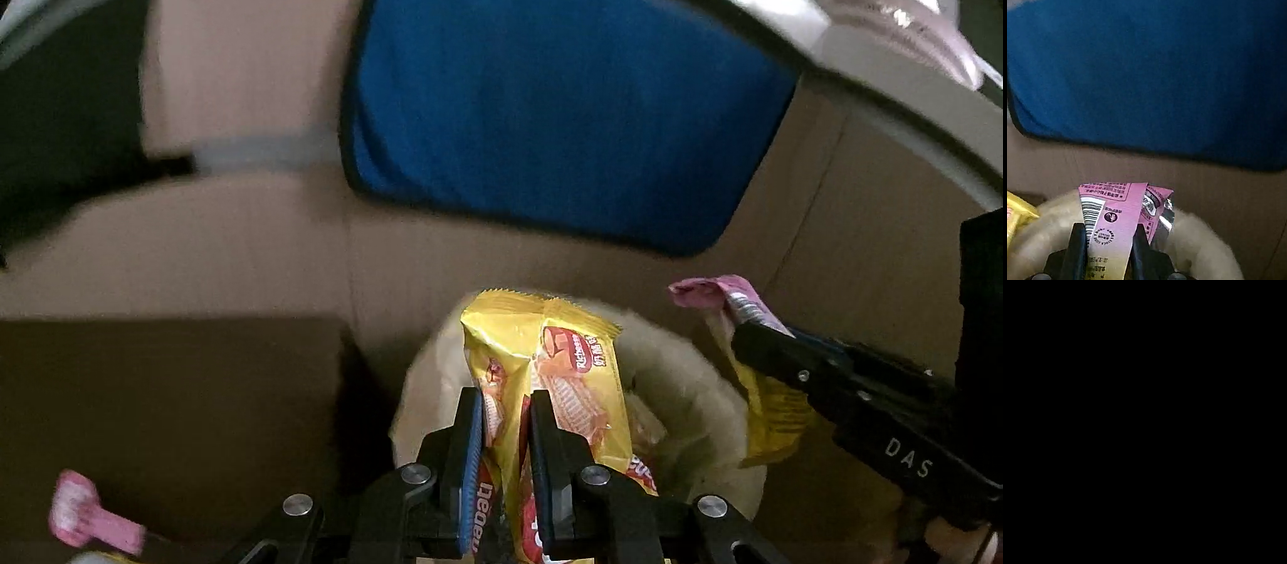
<question>distance from camera to pixel (1105, 276), in mm? Digits only.</question>
<answer>86</answer>
<question>checking depth order, pixel (1237, 274) or pixel (1247, 174) nearer the camera?</question>
<answer>pixel (1237, 274)</answer>
<question>Tell which is farther away: pixel (1040, 66) or pixel (1031, 148).</question>
<answer>pixel (1031, 148)</answer>
<question>Would you say pixel (1267, 16) is behind pixel (1206, 140), depth-wise, from the camera's view? Write 1 for yes and 0 for no.</question>
<answer>0</answer>
